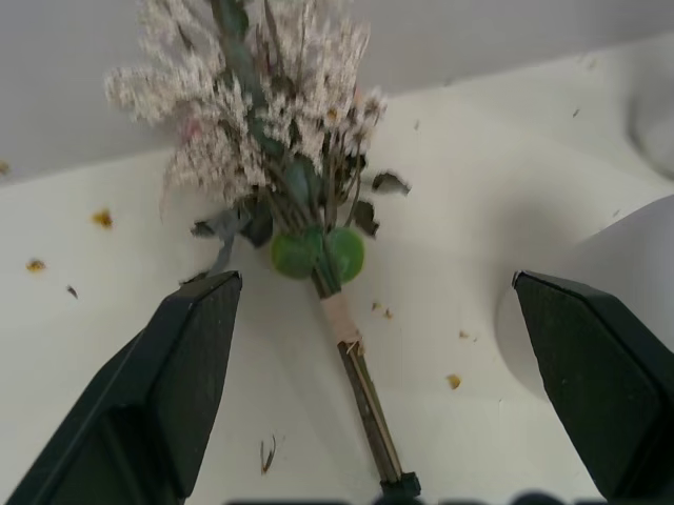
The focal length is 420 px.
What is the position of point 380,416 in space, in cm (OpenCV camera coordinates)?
(2.2, 8.1, 20.7)

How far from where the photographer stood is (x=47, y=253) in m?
0.215

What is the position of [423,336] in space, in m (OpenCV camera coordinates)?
(0.050, 0.047, 0.237)

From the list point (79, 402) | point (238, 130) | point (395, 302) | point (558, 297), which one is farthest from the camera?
point (395, 302)

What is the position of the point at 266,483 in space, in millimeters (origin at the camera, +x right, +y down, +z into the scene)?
(-33, 107, 192)

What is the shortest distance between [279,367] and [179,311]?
14.7 centimetres

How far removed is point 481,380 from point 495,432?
0.092 feet

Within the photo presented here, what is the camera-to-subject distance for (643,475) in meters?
0.063

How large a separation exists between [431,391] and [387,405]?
0.027 metres

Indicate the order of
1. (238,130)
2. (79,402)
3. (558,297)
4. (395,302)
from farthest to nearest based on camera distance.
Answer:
(395,302) → (238,130) → (558,297) → (79,402)

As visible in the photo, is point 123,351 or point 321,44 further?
point 321,44

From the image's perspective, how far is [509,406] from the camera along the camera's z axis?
230 millimetres

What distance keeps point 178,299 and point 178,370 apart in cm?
1.6

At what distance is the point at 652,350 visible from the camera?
0.215ft

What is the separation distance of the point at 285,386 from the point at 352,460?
49 millimetres

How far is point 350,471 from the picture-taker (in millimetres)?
201

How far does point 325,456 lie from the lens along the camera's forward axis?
7.93 inches

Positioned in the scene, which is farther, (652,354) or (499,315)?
(499,315)

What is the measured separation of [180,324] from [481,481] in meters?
0.201

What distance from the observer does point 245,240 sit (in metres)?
0.232

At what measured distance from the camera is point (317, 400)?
0.691 feet

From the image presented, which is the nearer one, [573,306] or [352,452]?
[573,306]

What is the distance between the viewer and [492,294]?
0.847 ft
